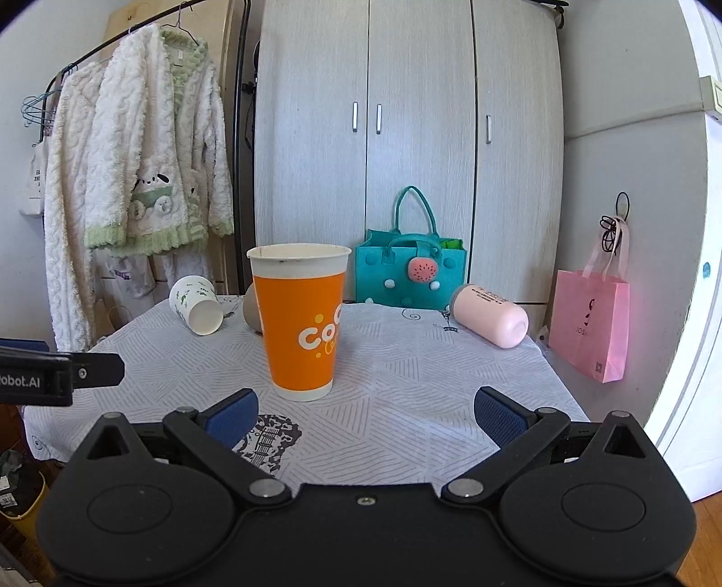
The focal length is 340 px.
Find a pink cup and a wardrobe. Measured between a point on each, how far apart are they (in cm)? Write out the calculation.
Pink cup: at (489, 313), depth ~ 42.1 cm
Wardrobe: at (406, 113), depth ~ 90.5 cm
Offset across the image ~ 62.6 cm
Depth offset = 90.5 - 42.1 = 48.4 cm
Distance = sqrt(offset across the image**2 + depth offset**2) = sqrt(62.6**2 + 48.4**2) = 79.1 cm
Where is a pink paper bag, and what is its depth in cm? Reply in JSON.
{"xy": [591, 325], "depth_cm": 76.5}
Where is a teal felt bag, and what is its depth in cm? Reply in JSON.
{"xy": [406, 270], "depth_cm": 87.6}
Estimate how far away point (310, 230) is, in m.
1.03
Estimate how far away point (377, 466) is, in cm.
23.2
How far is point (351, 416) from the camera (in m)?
0.29
